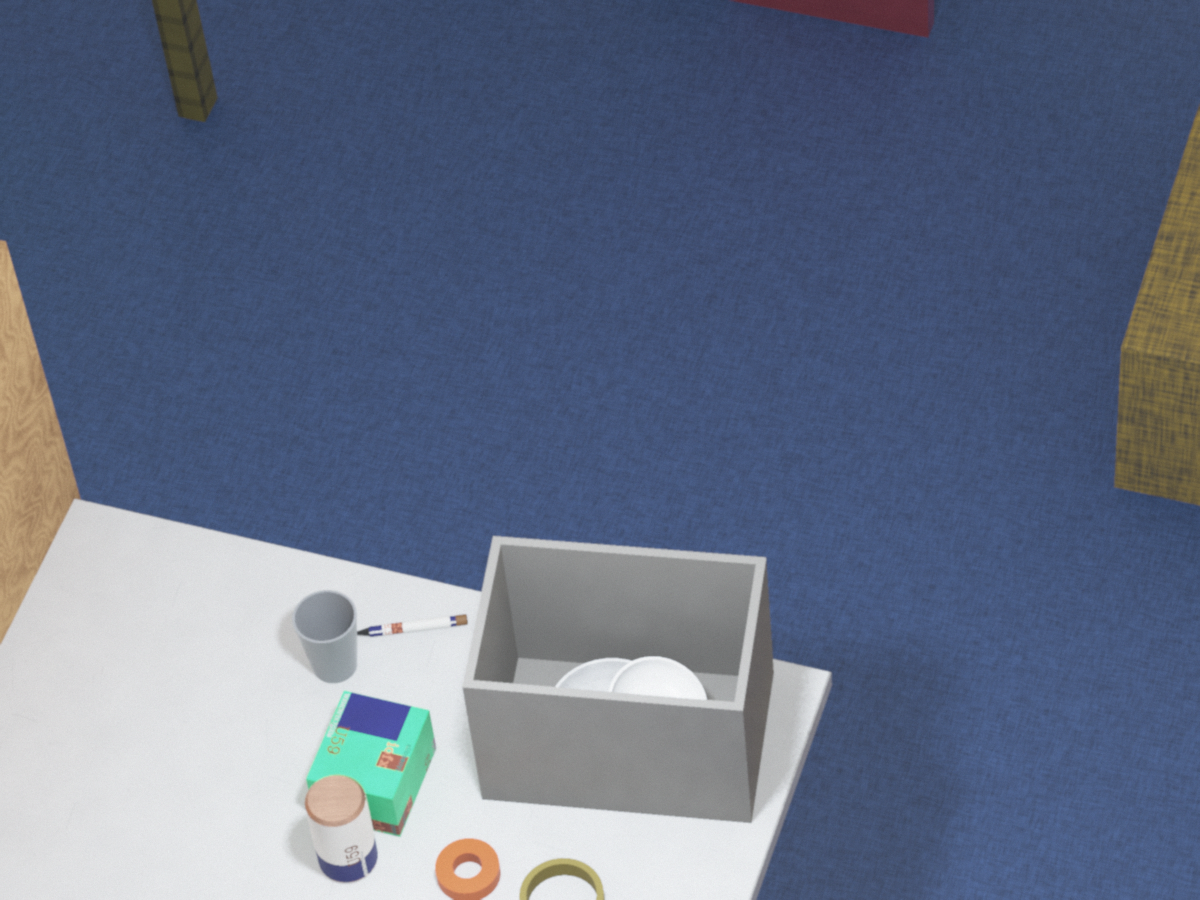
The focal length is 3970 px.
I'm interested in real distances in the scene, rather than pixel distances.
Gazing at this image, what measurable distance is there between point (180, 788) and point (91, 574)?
0.325 m

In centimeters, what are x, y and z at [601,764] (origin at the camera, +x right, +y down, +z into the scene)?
(0.2, 34.0, 428.9)

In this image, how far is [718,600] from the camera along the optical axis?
4.345 metres

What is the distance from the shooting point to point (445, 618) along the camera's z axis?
14.835 ft

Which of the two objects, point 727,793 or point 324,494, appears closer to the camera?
point 727,793

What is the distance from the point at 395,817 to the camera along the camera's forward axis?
14.201 ft

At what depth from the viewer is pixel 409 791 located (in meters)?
4.357

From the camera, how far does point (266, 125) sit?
588.0 cm

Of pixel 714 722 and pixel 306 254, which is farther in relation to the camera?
pixel 306 254

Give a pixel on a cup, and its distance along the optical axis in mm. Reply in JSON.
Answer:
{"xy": [328, 634], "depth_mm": 4504}

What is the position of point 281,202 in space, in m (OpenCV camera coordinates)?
(-0.464, -0.360, 5.785)

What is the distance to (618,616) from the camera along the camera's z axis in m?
4.398

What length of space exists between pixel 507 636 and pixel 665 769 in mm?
257

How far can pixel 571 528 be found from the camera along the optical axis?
5.383m

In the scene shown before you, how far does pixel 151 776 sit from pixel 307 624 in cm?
24.3

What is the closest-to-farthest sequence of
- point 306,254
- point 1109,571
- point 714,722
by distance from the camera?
point 714,722, point 1109,571, point 306,254

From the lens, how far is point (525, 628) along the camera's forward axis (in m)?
4.444

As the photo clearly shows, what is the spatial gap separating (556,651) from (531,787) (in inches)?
7.50
